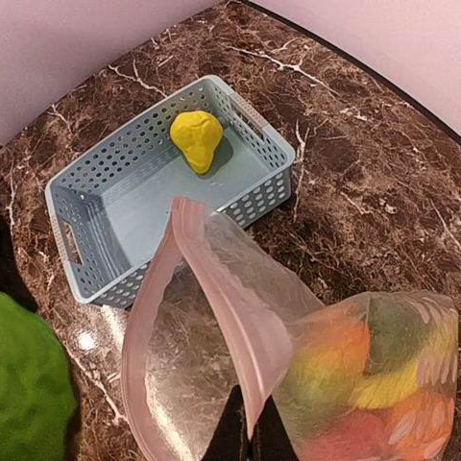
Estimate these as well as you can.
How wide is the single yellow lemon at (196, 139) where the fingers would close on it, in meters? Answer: 0.068
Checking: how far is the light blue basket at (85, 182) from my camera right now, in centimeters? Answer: 44.7
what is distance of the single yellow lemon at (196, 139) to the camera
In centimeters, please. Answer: 42.7
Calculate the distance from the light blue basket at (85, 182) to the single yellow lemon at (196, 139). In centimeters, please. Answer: 18.1
